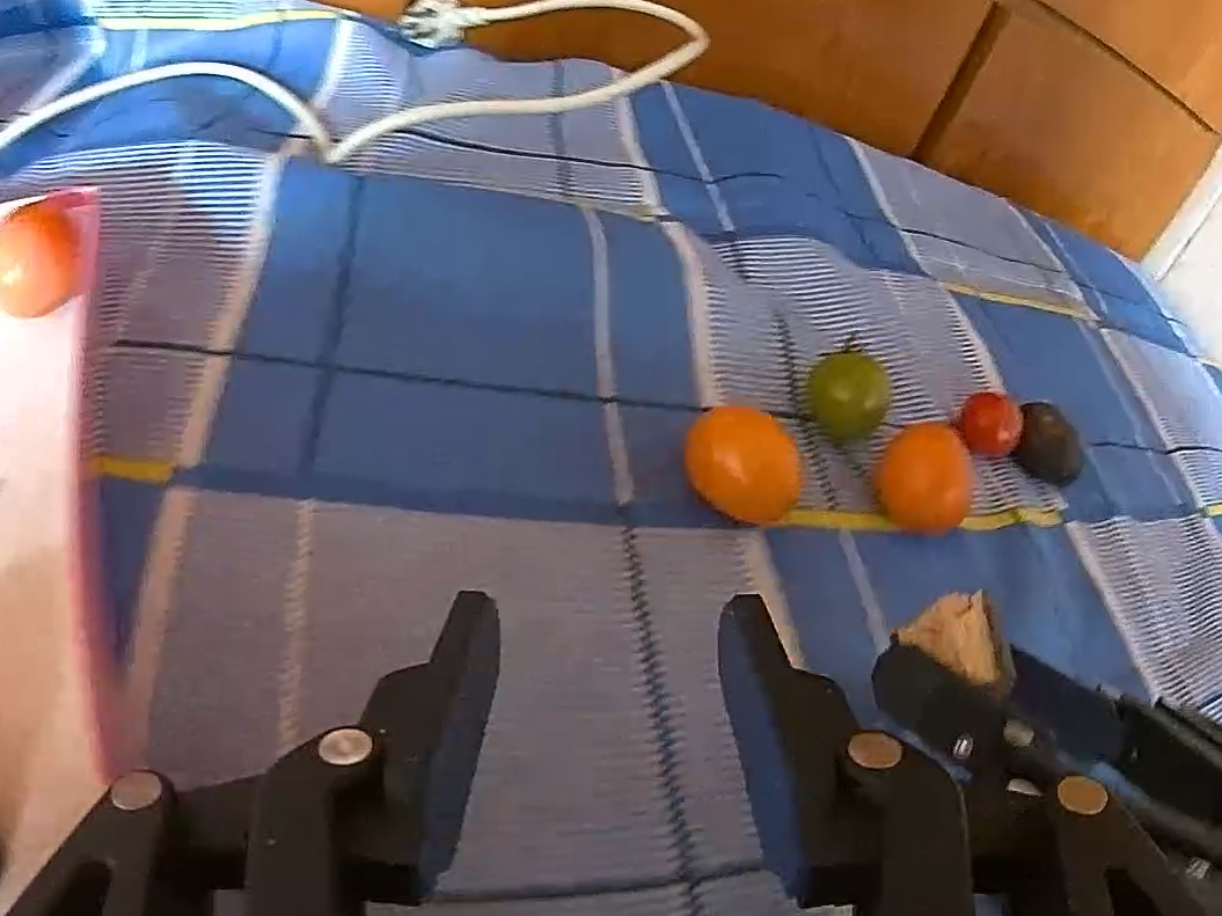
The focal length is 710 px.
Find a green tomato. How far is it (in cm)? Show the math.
Position in the image: (848, 394)
Edge pixels: (812, 366), (882, 424)
Size in pixels = √((882 - 812)² + (424 - 366)²) = 91 px
Physical size ≈ 3.4 cm
Distance from the camera = focal length · physical size / size in pixels = 710 · 3.4 / 91 = 26.5 cm
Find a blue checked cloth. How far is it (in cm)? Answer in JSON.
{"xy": [496, 313], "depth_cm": 24.9}
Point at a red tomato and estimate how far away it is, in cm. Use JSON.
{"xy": [993, 422], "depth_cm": 27.2}
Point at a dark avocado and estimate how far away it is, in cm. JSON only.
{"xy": [1051, 442], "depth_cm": 27.5}
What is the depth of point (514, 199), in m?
0.282
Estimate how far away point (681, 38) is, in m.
0.405
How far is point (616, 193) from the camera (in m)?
0.323
